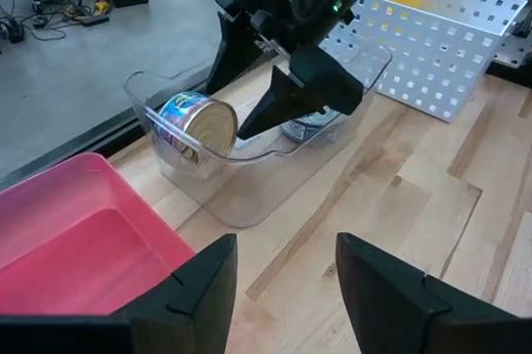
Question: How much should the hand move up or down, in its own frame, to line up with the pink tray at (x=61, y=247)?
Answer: down 10.2 cm

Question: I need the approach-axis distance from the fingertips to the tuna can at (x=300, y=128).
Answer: roughly 29.6 cm

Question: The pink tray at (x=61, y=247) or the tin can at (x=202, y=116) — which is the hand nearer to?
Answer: the tin can

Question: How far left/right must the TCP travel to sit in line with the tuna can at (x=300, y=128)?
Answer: right 3.8 cm

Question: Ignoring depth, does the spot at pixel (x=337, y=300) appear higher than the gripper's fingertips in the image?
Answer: no

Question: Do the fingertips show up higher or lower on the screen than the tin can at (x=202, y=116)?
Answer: lower

